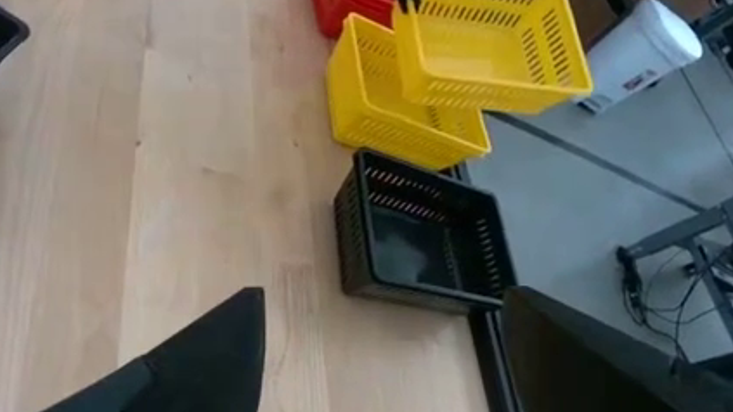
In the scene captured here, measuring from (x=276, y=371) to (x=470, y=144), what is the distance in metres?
0.273

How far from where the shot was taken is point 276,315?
0.378 meters

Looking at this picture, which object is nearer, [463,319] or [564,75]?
[564,75]

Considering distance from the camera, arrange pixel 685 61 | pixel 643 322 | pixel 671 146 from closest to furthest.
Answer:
1. pixel 643 322
2. pixel 685 61
3. pixel 671 146

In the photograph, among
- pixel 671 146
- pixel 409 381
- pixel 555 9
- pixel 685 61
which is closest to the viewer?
pixel 409 381

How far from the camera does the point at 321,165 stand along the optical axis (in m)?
0.476

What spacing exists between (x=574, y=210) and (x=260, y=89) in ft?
7.816

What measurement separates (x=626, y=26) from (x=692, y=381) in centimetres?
336.6

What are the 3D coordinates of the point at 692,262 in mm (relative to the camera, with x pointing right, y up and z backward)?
(1648, -287, -2932)

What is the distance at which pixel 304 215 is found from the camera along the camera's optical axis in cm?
43.7

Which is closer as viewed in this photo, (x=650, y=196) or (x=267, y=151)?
(x=267, y=151)

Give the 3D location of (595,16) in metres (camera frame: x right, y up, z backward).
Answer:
(1.358, 1.132, -3.433)

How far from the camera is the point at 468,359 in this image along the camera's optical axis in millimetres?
474

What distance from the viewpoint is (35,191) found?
1.029 feet

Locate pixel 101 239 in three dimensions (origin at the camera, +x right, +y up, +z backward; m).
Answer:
(-0.159, -0.020, -0.326)

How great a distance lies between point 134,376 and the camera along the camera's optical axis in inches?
2.63

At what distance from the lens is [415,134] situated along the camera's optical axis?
492 mm

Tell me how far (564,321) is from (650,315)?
277.0cm

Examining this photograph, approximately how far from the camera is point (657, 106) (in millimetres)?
4136

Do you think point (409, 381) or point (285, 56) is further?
point (285, 56)

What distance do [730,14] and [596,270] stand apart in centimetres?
213.4

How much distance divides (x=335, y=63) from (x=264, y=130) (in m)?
0.110

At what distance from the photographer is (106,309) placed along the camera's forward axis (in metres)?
0.308
